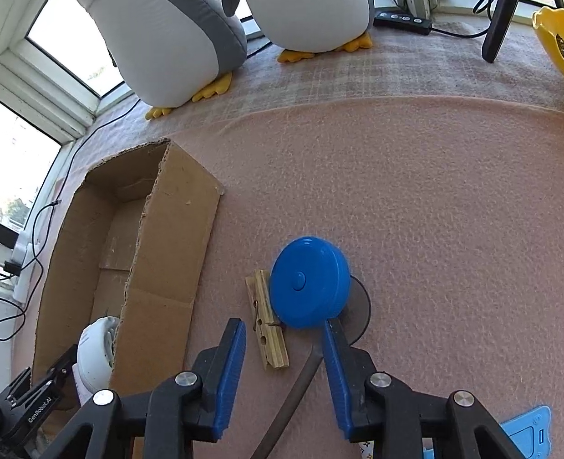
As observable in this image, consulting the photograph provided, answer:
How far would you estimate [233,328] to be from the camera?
0.096 meters

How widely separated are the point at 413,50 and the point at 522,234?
199 mm

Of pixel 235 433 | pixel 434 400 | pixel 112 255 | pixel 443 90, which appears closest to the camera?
pixel 434 400

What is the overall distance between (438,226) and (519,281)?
0.194 feet

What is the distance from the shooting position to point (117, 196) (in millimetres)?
280

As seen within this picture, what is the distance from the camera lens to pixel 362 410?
60 mm

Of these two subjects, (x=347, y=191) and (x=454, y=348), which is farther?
(x=347, y=191)

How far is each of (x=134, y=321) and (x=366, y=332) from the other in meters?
0.128

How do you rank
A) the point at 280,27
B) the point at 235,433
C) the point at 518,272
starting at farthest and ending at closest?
the point at 280,27 → the point at 235,433 → the point at 518,272

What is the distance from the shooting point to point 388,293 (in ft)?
0.466

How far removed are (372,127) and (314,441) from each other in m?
0.209

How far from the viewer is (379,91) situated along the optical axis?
20.7cm

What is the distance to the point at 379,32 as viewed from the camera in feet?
0.800

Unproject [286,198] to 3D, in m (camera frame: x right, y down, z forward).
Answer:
(0.003, -0.022, 0.196)

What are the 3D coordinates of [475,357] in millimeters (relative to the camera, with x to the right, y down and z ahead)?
(99, 62, 108)

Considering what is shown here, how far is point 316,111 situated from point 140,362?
22.3cm

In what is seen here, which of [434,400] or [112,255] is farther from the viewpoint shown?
[112,255]

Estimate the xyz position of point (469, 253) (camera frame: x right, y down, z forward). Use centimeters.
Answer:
(10.3, 1.1, 13.0)

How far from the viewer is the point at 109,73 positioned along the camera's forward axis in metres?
0.458

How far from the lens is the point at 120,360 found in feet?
0.403

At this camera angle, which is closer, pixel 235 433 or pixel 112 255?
pixel 235 433

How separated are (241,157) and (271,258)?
0.100 m

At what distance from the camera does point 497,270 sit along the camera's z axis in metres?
0.119
